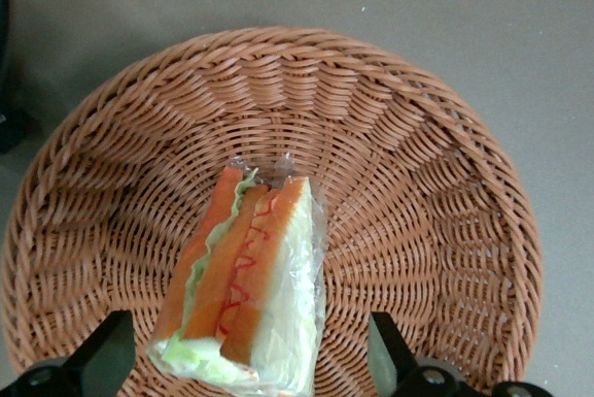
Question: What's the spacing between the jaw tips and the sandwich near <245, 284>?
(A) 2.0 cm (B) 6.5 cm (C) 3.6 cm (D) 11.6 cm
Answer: (A)

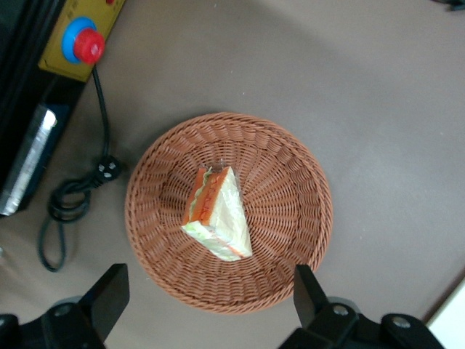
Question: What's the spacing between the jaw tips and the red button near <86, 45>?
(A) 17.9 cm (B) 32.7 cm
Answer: (B)

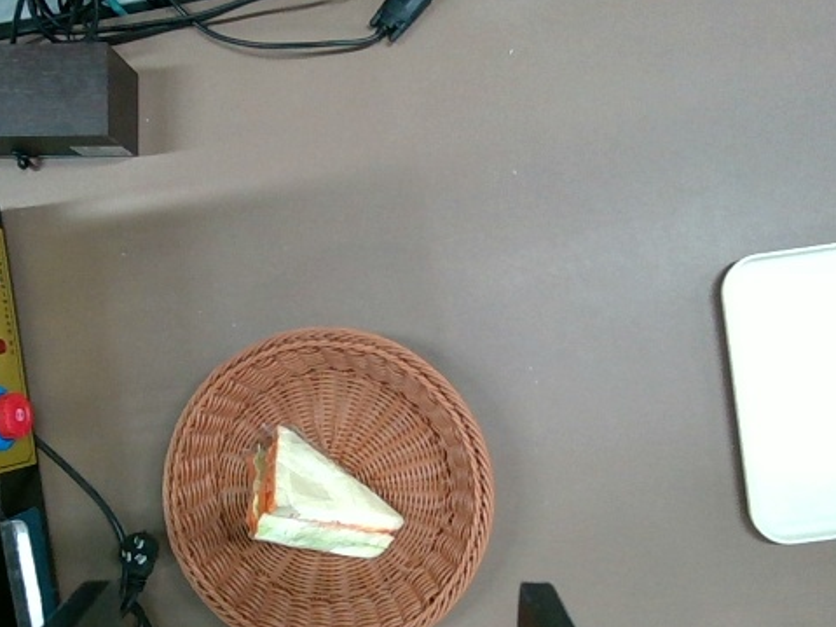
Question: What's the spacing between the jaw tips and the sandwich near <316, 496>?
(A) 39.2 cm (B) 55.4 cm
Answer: (A)

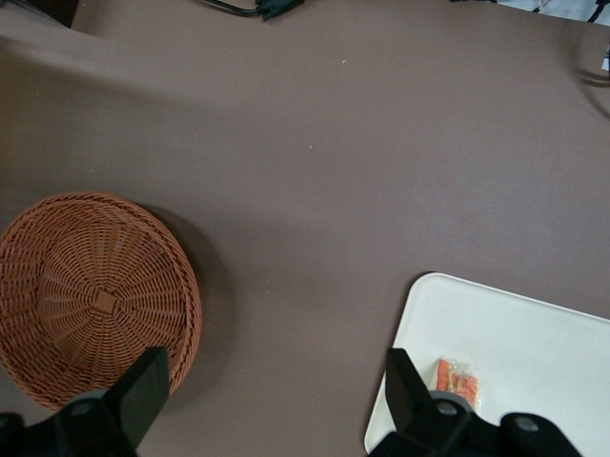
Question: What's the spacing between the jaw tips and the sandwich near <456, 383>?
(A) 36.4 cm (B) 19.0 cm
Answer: (A)

